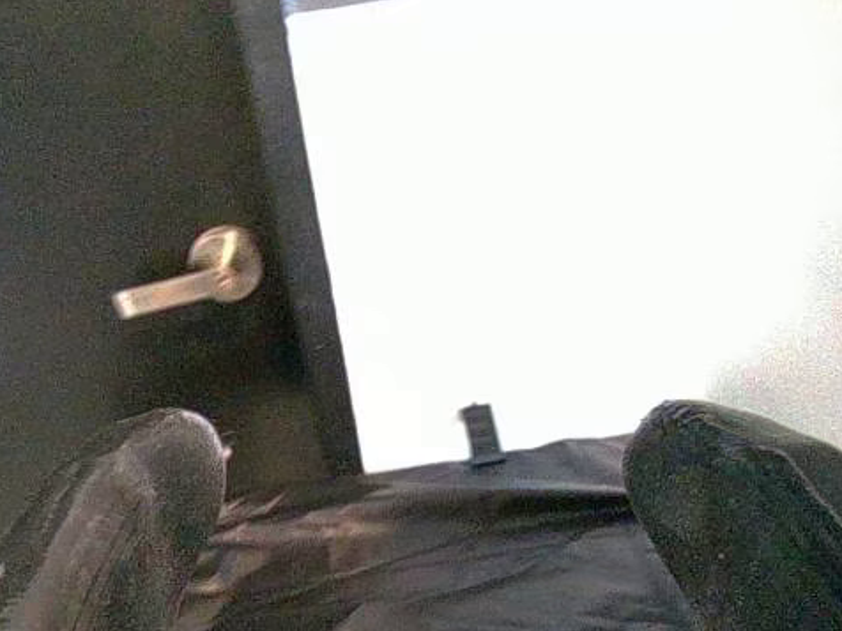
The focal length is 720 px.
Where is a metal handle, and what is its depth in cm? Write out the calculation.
Location: (190, 287)
Edges: (119, 317), (257, 248)
Apparent span = sqrt((257 - 119)^2 + (317 - 248)^2) = 154 px
Real span: about 13.7 cm
Distance = focal length * real span / apparent span = 720 * 13.7 / 154 = 64.1 cm
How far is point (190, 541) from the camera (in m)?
0.089
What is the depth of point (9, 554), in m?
0.065
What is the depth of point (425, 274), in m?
0.568
